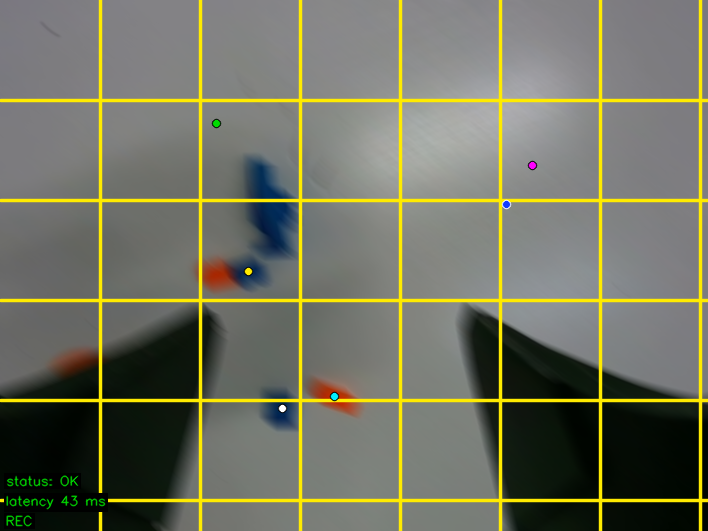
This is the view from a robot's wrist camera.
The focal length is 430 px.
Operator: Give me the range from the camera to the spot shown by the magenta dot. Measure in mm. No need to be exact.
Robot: Approximately 244 mm
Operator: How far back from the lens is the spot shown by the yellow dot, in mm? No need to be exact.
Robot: Approximately 233 mm
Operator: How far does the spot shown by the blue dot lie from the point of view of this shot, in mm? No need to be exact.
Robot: Approximately 246 mm
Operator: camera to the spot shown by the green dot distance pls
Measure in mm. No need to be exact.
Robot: Approximately 219 mm
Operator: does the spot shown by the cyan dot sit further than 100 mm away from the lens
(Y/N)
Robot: Y
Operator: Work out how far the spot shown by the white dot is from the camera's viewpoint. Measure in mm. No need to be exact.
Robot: Approximately 252 mm
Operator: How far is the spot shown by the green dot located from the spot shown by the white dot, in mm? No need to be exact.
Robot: Approximately 161 mm
